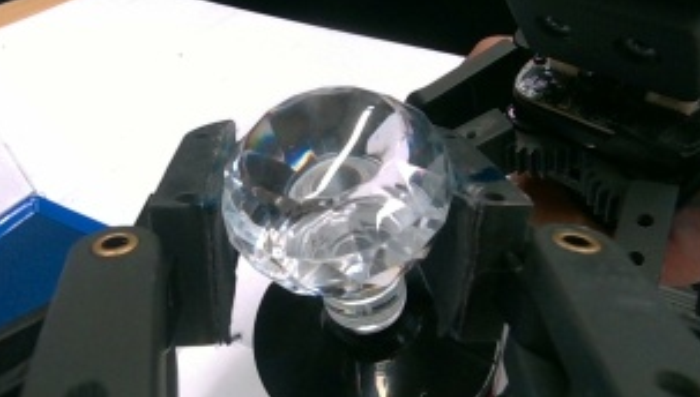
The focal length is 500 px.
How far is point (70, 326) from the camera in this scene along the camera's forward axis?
0.189 ft

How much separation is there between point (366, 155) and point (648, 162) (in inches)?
3.03

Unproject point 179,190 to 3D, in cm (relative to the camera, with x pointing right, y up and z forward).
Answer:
(-2.9, 0.1, 8.1)

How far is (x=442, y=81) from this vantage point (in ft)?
0.515

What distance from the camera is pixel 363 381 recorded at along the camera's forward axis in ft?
0.334

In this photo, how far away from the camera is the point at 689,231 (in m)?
0.139

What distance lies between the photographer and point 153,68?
38.5 centimetres

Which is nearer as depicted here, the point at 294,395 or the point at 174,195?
the point at 174,195

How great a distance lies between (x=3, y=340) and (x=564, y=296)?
0.250ft

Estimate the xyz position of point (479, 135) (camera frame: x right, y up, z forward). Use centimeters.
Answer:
(3.6, 1.8, 14.5)

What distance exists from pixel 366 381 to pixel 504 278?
1.45 inches

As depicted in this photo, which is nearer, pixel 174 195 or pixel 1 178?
pixel 174 195

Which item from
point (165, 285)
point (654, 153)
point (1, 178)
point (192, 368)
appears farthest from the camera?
point (1, 178)

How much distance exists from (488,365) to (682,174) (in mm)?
67

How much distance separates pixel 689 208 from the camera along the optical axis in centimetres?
13.9

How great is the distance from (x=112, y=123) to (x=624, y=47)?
0.984 feet

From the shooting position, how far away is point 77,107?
0.328 meters

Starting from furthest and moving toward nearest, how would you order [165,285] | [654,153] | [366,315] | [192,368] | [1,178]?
[1,178] → [192,368] → [654,153] → [366,315] → [165,285]

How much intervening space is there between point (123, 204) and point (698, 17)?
25.0cm

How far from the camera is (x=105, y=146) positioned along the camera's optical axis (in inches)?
11.72

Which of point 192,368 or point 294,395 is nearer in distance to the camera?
point 294,395

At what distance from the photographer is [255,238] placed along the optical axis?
8.3 cm

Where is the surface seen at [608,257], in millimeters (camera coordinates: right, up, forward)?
(36, -8, 75)
